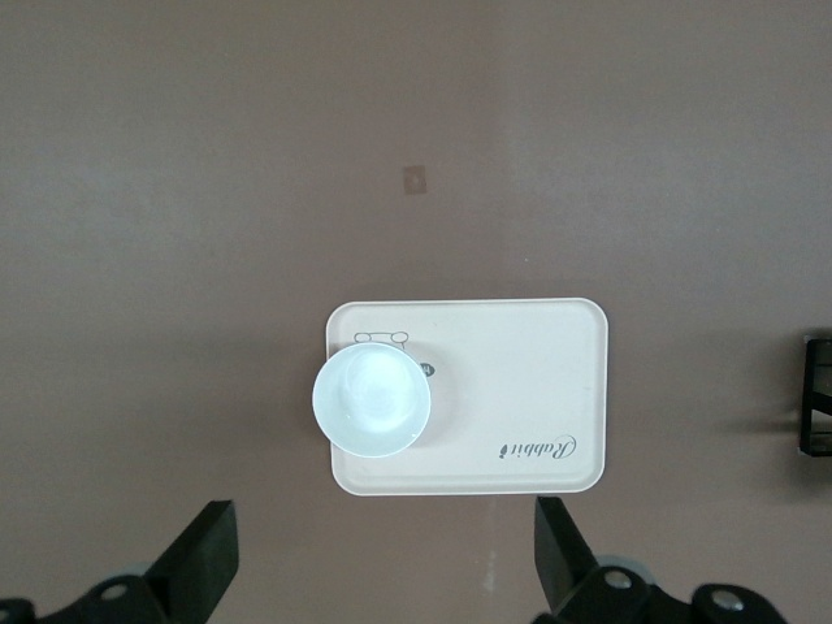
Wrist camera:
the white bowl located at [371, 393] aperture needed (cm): 11.9
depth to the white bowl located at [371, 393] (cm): 54.6
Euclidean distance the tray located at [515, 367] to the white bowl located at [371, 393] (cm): 16.1
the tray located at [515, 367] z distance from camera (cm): 55.8
